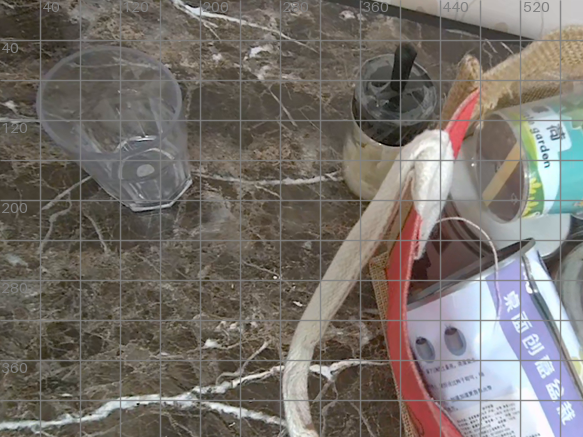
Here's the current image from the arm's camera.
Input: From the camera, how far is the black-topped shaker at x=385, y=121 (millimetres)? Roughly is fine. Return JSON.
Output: {"value_mm": 339}
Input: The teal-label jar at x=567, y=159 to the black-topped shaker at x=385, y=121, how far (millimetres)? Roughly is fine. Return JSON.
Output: {"value_mm": 159}
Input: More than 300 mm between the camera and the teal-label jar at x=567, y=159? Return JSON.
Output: {"value": false}
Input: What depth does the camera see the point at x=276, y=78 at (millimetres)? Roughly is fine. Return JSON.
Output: {"value_mm": 490}
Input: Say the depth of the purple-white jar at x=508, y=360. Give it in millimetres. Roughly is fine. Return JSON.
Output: {"value_mm": 168}
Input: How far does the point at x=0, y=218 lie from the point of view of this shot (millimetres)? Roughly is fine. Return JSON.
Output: {"value_mm": 430}
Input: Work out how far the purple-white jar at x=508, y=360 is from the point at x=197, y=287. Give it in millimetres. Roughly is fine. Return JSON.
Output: {"value_mm": 280}
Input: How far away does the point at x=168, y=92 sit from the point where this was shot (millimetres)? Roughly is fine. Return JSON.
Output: {"value_mm": 380}
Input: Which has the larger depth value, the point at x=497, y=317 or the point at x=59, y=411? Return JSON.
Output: {"value": "point at x=59, y=411"}
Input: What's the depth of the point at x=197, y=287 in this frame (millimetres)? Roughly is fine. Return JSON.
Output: {"value_mm": 403}
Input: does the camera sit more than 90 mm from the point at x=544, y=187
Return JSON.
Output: {"value": true}
